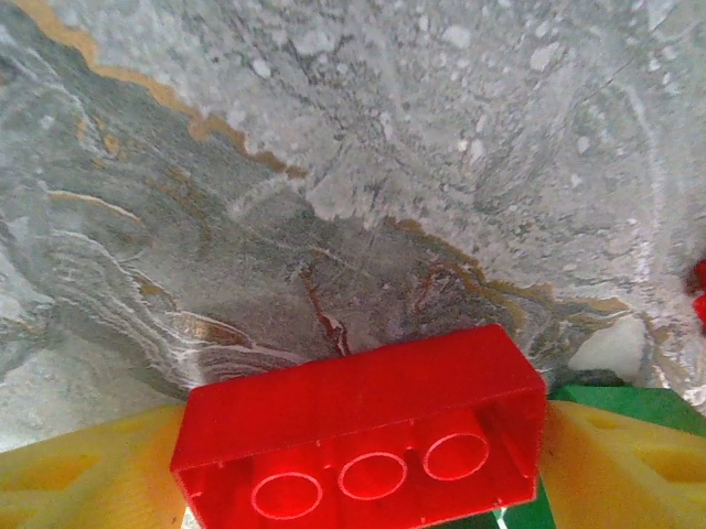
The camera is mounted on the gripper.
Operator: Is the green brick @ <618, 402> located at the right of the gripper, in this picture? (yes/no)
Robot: yes
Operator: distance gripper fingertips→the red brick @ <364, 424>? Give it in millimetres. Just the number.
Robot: 21
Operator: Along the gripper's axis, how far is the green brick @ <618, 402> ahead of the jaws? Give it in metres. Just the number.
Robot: 0.007
